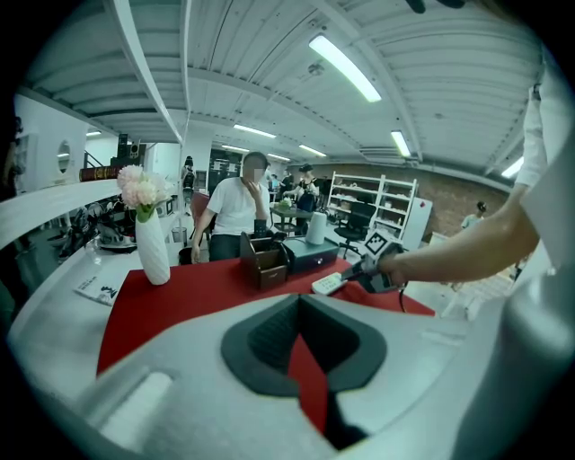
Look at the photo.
Operator: Tell me how far into the scene the spot at pixel (373,218) sits, measured from the camera.
Robot: about 13.1 feet
Operator: quick q: the spot at pixel (176,205) under 2.8 feet from the cam?
Robot: no
Operator: Under 9 feet from the camera, the spot at pixel (398,190)?
Robot: no
Operator: Which is closer to the camera if you compare the spot at pixel (261,261) and the spot at pixel (223,125)?
Robot: the spot at pixel (261,261)
Operator: Which is at less depth: the spot at pixel (322,205) or the spot at pixel (393,229)?
Robot: the spot at pixel (393,229)
Operator: Estimate, in the real 3D scene, the distance from the spot at pixel (223,125) to the spot at pixel (393,229).
Robot: about 19.3 feet
Operator: How much is the distance from the spot at pixel (261,261) to the spot at pixel (373,218)?
Robot: about 14.6 feet
Operator: What's the distance between the spot at pixel (322,205) and the spot at pixel (176,205)?
Robot: about 15.7 feet
